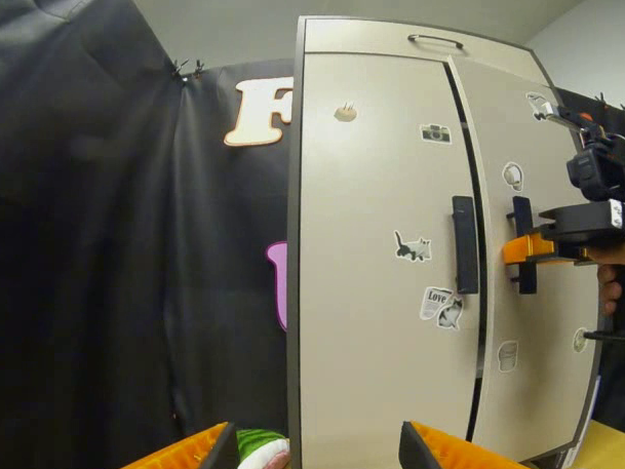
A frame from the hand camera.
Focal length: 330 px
Is the spot at pixel x=270, y=412 further back in the scene than the spot at pixel x=101, y=191? Reply YES or NO. Answer: YES.
Is the separation between the spot at pixel x=299, y=310 and the camera under 100 cm? Reply YES or NO. Answer: YES.
Camera distance of the spot at pixel x=419, y=85? Answer: Roughly 47.9 cm.
Distance of the spot at pixel x=222, y=446 from the lens? Answer: Roughly 10.2 cm.
